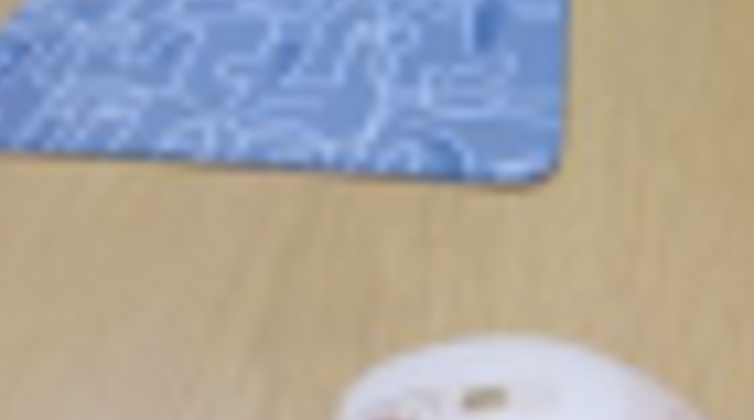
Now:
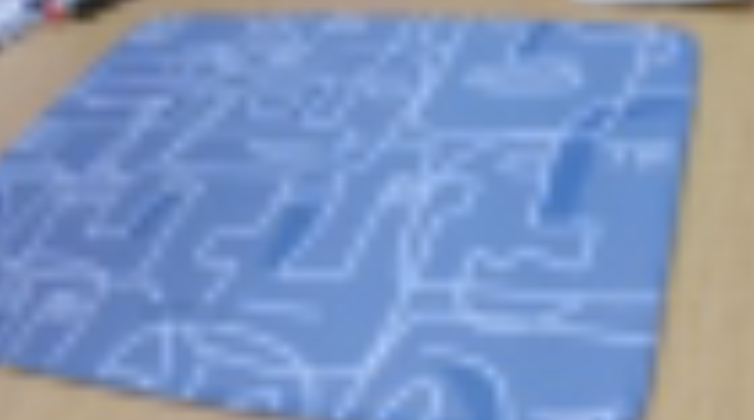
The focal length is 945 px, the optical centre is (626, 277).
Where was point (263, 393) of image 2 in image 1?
[294, 152]
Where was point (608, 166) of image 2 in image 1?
[514, 18]
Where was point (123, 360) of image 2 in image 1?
[177, 139]
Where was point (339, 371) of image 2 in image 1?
[345, 139]
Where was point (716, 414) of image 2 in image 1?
[606, 165]
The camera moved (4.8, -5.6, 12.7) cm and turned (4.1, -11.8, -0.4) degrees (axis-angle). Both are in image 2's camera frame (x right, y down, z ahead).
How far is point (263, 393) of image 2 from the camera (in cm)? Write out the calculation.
In image 1: (294, 152)
Lens distortion: too large to triangulate
Estimated depth ≈ 25.6 cm
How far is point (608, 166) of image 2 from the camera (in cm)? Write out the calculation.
In image 1: (514, 18)
Lens distortion: too large to triangulate
Estimated depth ≈ 34.0 cm
